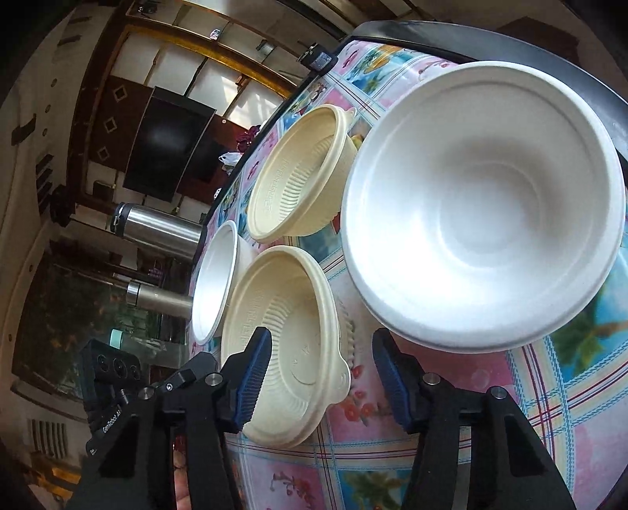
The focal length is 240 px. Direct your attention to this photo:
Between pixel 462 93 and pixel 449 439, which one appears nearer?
pixel 449 439

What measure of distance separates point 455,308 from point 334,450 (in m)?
0.134

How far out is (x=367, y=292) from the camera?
96mm

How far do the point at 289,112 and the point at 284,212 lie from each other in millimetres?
311

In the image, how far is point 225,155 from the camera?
2089 millimetres

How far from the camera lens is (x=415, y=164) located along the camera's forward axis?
0.121m

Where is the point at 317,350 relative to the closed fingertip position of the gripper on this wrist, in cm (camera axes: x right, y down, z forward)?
(-0.4, 2.5, 4.8)

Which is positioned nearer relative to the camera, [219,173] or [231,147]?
[231,147]

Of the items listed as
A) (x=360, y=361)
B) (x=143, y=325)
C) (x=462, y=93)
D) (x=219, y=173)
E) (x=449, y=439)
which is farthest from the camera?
(x=143, y=325)

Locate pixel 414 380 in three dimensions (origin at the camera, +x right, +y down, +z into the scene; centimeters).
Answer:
(3.4, 4.0, 7.7)

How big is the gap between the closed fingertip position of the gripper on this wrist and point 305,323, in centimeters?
6.8

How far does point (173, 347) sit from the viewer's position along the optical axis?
18.92 inches

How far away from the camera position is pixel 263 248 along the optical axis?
0.963 ft

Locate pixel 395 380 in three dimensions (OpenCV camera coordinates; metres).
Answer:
(0.028, 0.041, 0.080)

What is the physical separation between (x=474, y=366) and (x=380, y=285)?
63 millimetres

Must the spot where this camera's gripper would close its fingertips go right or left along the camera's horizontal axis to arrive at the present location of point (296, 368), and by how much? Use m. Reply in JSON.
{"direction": "left", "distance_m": 0.021}

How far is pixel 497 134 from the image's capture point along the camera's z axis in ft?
0.272

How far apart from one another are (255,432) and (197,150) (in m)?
2.630

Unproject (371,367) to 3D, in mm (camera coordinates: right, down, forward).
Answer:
(31, 60, 139)

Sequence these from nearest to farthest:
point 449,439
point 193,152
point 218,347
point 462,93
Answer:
point 449,439 → point 462,93 → point 218,347 → point 193,152

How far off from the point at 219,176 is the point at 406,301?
2.780 meters

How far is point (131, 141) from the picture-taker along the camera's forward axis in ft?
5.406

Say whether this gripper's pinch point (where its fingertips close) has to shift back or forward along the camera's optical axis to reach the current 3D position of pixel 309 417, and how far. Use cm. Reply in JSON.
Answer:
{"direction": "back", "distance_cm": 2.7}

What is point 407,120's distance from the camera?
108mm

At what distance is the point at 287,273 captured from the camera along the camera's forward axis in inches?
7.29

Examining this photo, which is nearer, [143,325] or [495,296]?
[495,296]

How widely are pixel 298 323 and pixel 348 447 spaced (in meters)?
0.111
